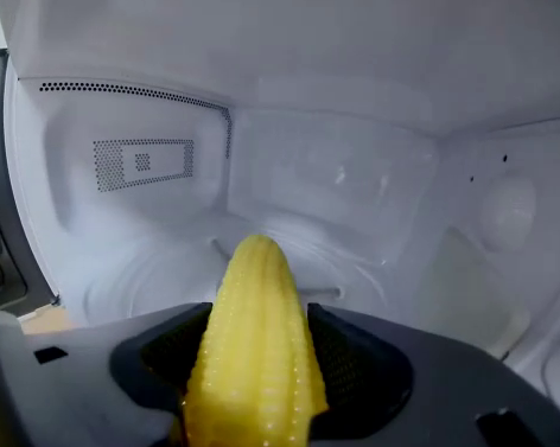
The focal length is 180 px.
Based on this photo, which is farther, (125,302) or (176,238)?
(176,238)

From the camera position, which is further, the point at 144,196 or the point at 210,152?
the point at 210,152

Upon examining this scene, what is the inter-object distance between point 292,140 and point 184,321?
237 millimetres

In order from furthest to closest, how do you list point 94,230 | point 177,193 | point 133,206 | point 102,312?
point 177,193 → point 133,206 → point 94,230 → point 102,312

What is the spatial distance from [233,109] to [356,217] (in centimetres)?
23.5

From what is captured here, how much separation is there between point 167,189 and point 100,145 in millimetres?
101

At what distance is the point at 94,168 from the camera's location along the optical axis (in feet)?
0.377

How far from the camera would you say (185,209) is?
0.770ft

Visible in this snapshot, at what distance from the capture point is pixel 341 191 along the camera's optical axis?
22.8 centimetres

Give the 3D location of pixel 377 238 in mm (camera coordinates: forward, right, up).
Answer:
(215, 123, -20)

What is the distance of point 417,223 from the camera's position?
191 millimetres

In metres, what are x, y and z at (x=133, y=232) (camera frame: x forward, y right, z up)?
(0.164, -0.164, -0.012)

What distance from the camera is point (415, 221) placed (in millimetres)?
192

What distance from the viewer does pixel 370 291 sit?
172 millimetres

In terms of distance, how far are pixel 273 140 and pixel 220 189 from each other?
0.114 meters

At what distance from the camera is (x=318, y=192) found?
240 mm

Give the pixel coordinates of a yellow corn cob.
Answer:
(252,369)

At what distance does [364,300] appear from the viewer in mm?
160
